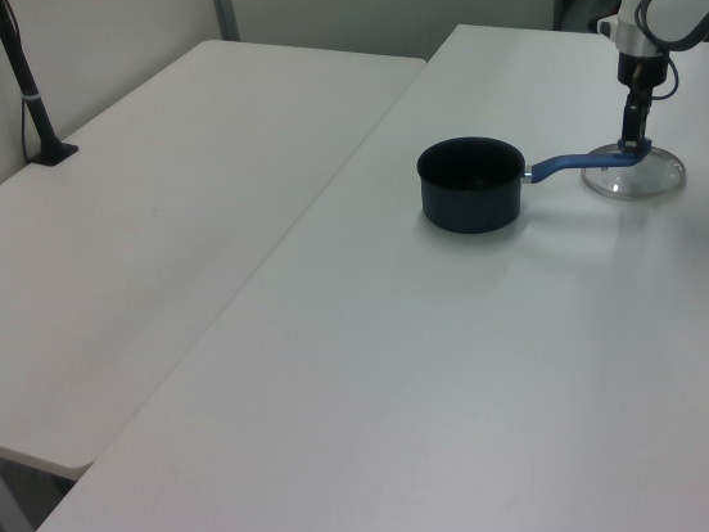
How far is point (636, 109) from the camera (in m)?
1.197
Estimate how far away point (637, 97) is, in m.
1.213
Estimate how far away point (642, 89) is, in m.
1.204
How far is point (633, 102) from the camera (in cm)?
121.4
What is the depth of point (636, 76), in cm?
119.6
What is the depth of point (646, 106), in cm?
123.2
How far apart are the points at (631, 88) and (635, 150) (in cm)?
10.5
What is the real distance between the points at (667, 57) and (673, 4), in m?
0.195
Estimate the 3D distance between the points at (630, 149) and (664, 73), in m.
0.130
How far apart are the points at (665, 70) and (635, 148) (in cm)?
13.0
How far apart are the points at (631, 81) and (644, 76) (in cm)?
2.1
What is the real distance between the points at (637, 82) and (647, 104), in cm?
4.9
